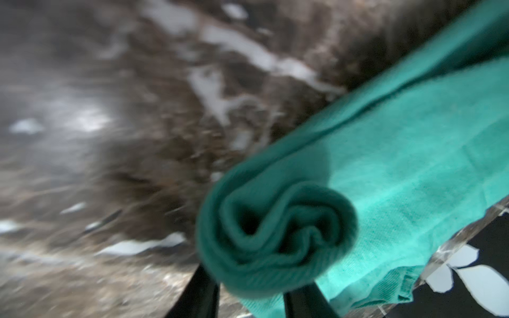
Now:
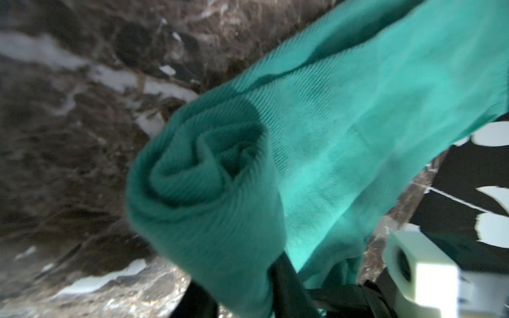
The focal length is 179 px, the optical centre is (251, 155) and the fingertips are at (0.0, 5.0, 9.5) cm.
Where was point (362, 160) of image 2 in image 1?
[459, 177]
